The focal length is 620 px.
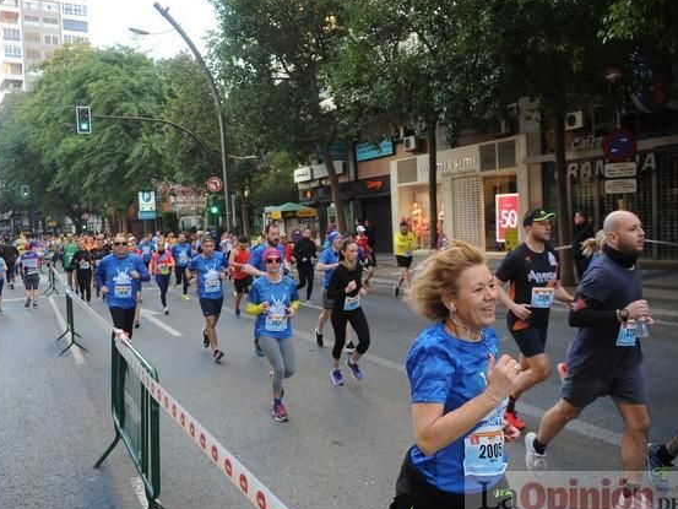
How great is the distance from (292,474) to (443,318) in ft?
9.33

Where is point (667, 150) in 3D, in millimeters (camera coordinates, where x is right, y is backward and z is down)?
(9262, -17196, -2937)

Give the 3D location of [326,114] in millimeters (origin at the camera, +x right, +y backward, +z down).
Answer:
(-470, -24010, -5421)

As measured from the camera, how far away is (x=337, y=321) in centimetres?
747

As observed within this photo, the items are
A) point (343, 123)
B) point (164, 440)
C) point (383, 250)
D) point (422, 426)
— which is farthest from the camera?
point (383, 250)

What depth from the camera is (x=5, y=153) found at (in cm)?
5650

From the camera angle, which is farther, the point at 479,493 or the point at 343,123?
the point at 343,123

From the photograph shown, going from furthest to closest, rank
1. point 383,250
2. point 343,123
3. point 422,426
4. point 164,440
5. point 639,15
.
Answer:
point 383,250
point 343,123
point 639,15
point 164,440
point 422,426

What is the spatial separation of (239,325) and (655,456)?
905 centimetres

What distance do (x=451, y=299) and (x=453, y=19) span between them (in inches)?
533

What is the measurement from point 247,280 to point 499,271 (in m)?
9.80

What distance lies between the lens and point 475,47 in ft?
42.0

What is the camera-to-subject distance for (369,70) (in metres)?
17.5

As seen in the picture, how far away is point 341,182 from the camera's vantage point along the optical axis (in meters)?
34.3

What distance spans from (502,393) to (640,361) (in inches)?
88.8

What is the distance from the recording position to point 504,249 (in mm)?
23121

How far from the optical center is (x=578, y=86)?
41.7 ft

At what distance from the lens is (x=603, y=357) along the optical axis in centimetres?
376

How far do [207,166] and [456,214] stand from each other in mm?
16731

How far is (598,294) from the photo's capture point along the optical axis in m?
3.74

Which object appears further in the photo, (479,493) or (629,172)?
(629,172)

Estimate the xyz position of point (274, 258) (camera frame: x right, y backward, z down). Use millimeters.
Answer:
(-678, -6497, 38)

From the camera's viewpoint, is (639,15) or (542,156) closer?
(639,15)
